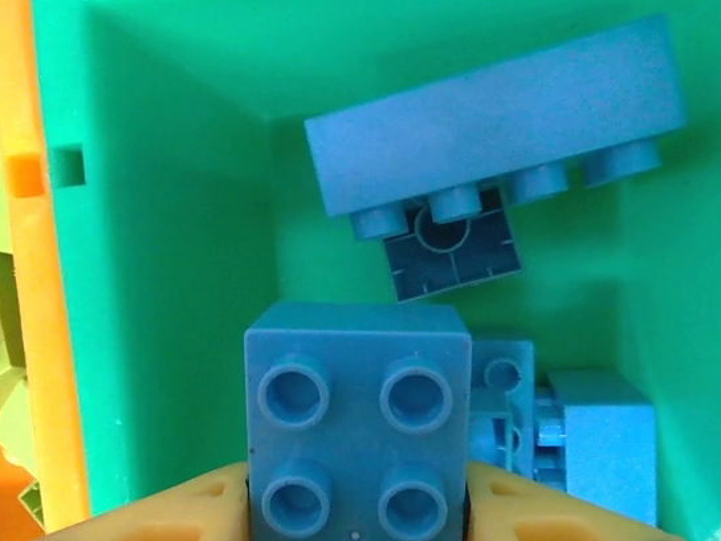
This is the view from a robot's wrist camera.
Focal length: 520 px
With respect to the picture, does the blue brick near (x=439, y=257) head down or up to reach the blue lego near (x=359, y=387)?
Down.
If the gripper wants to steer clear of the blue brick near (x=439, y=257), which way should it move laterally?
Left.
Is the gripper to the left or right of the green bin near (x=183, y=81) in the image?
Right.
